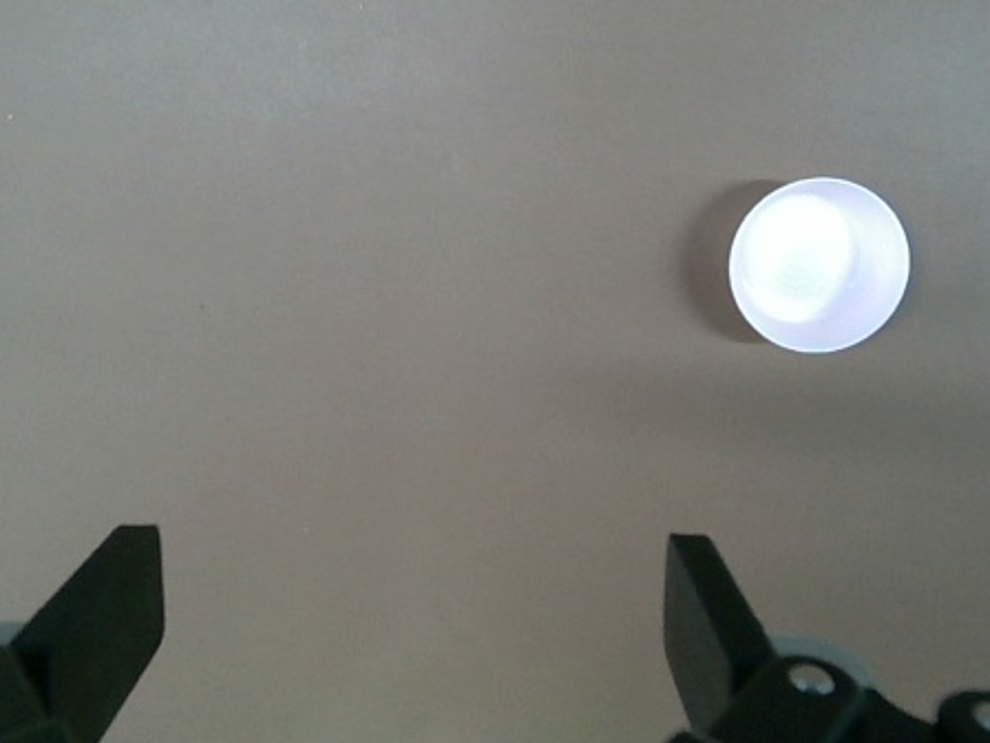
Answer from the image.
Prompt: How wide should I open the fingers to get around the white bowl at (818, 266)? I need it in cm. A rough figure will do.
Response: 12

